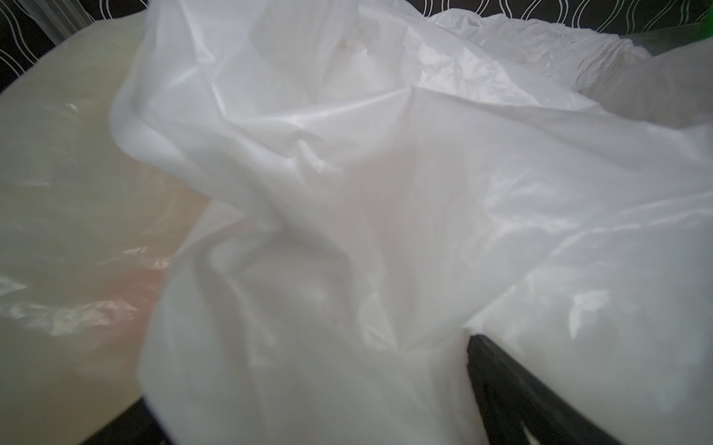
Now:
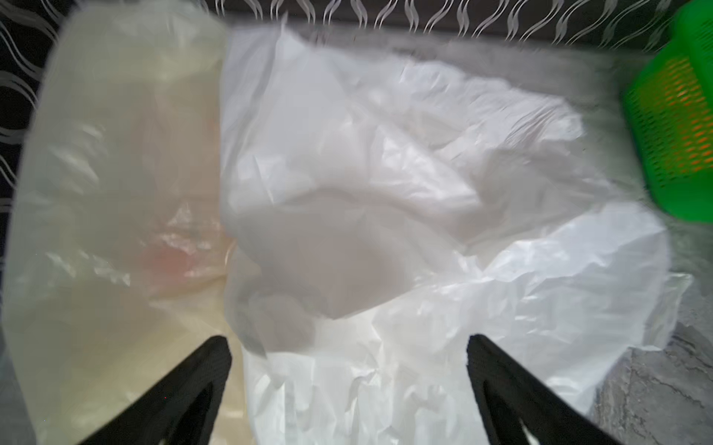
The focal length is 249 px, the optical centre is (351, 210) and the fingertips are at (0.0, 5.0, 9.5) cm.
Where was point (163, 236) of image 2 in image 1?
[129, 251]
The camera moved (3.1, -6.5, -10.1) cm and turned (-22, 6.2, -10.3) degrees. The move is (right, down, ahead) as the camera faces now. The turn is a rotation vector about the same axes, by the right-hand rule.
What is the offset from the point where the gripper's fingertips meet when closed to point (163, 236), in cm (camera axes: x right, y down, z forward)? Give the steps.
Match in image 1: (129, 251)
Lens distortion: small
With the camera's turn undone = (129, 251) rotated by (22, -6.2, 10.3) degrees = (68, 103)
Shift in y = 103 - 236 = -133 px
Pixels from centre = 103 - 210 = -107 px
Depth = (focal length * move down - pixels from centre * move ahead) / shift = (249 * (-6.5) - (-107) * (-10.1)) / (-133) = (-1618.5 - 1080.7) / (-133) = -2699.2 / (-133) = 20.3 cm
Right of the camera = (x - centre x) * depth / focal length = (163 - 351) * 20.3 / 249 = -15.3 cm
Down from the camera = (y - centre y) * depth / focal length = (236 - 210) * 20.3 / 249 = 2.1 cm
Offset = (right, down, depth) - fingertips = (-15.3, 2.1, 20.3) - (0.0, 5.0, 9.5) = (-15.3, -2.9, 10.8) cm
Between the fingers? no
